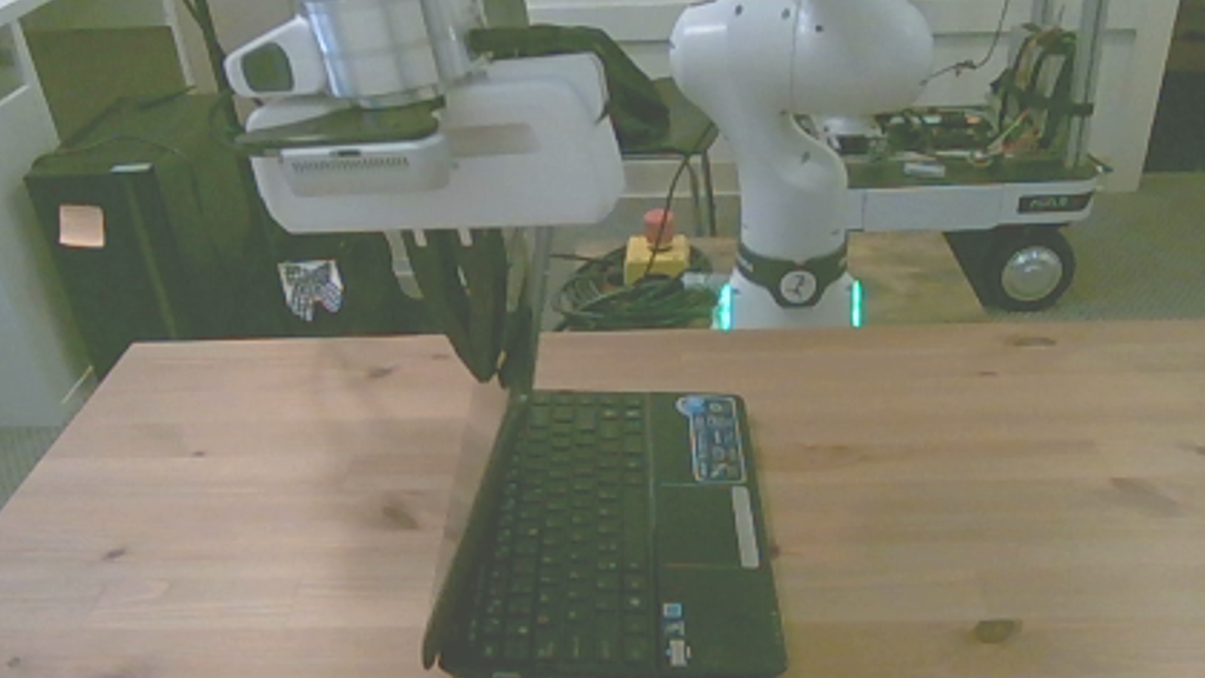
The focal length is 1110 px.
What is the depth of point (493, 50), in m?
0.53
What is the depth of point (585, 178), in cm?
53.6
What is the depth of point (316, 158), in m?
0.58
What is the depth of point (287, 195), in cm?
59.7
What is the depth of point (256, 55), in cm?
53.9
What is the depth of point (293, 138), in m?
0.58
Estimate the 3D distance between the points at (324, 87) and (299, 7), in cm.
3.7
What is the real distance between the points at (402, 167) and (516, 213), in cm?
6.4
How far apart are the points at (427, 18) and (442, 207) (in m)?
0.10
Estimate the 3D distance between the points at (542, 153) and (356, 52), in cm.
9.6
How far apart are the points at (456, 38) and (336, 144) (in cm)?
9.6
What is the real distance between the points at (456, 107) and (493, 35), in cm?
3.8
